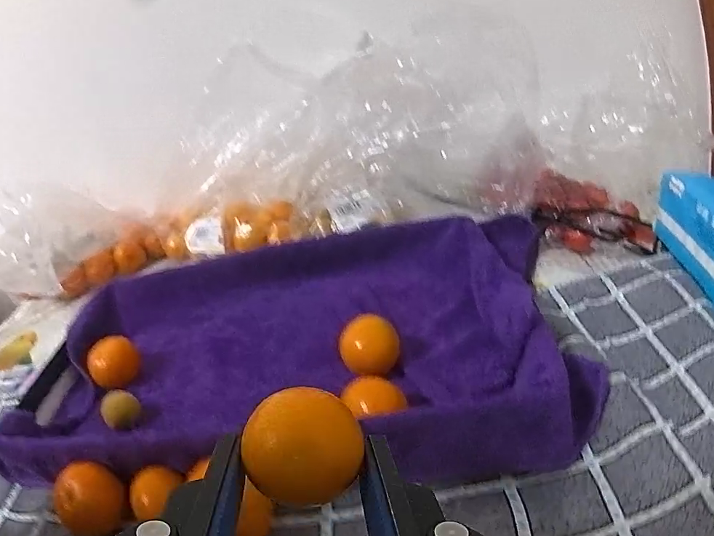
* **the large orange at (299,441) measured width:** 3.0 centimetres
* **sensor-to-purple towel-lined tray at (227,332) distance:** 33.3 centimetres
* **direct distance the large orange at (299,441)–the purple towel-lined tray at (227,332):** 24.0 centimetres
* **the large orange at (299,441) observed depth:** 10.1 centimetres
